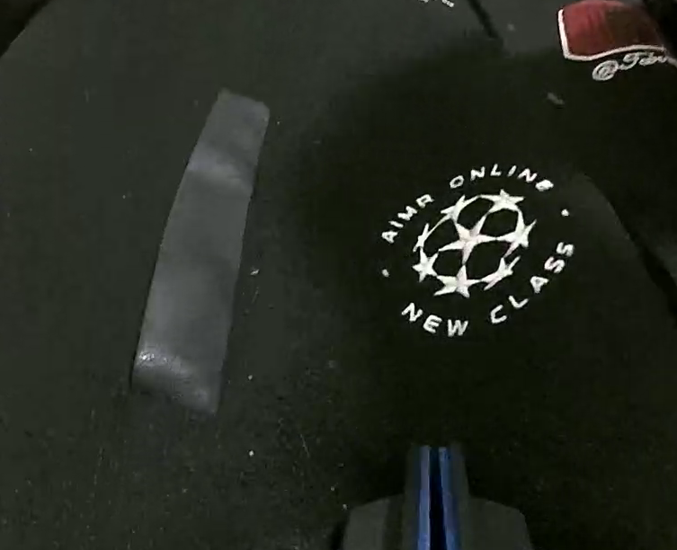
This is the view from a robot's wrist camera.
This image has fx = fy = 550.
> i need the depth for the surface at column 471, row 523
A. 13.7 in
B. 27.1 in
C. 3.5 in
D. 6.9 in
C
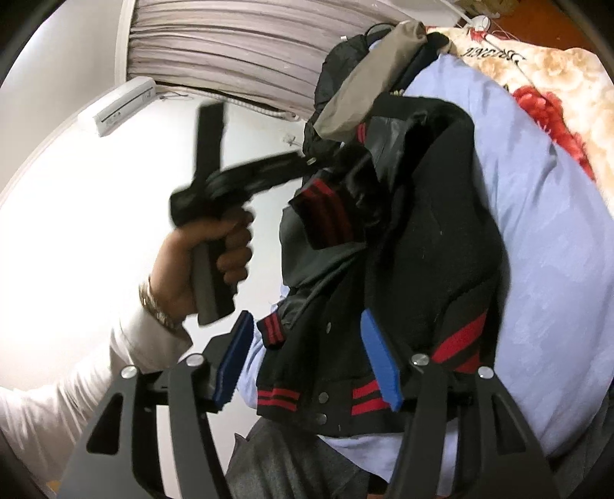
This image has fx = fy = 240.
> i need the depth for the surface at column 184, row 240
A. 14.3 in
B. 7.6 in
B
